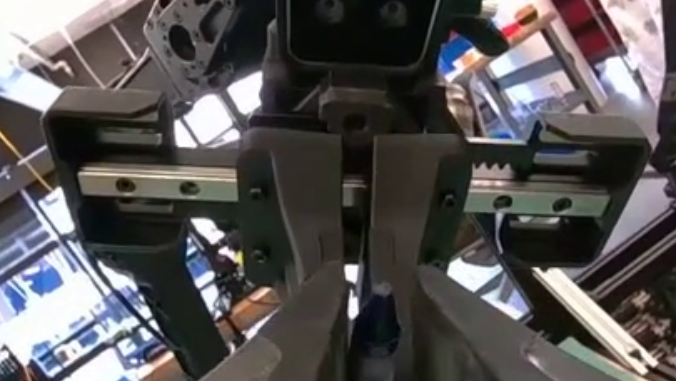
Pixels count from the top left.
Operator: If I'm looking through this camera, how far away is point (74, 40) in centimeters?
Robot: Point (74, 40) has a depth from the camera of 376.9cm.
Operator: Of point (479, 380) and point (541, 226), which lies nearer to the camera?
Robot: Of the two, point (479, 380) and point (541, 226), the one nearest the camera is point (479, 380).
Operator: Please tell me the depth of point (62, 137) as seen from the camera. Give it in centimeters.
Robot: In camera coordinates, point (62, 137) has a depth of 16.8cm.
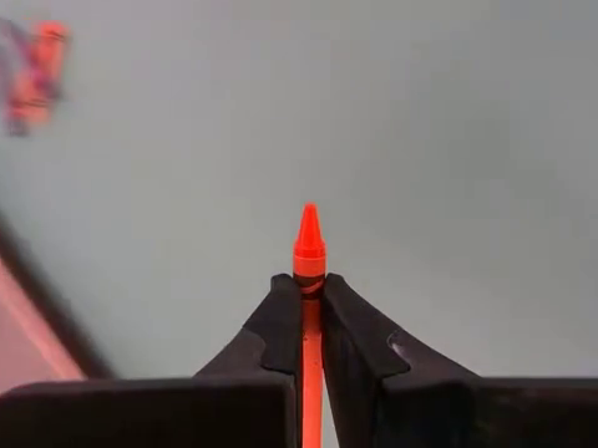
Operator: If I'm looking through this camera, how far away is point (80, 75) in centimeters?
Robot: Point (80, 75) has a depth from the camera of 33.2cm.
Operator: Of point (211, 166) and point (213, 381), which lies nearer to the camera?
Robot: Of the two, point (211, 166) and point (213, 381), the one nearest the camera is point (213, 381).
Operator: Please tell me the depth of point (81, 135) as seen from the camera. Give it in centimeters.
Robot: In camera coordinates, point (81, 135) has a depth of 33.1cm.
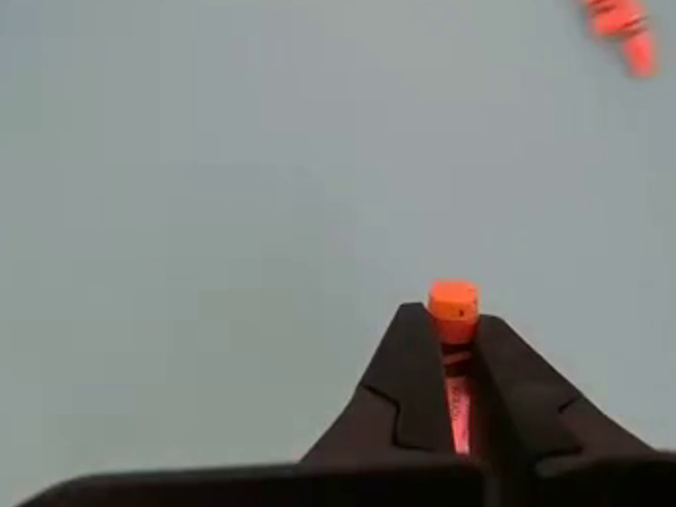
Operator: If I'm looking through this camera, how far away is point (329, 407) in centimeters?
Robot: Point (329, 407) has a depth from the camera of 27.4cm.
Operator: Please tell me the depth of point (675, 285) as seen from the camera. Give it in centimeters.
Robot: In camera coordinates, point (675, 285) has a depth of 26.4cm.
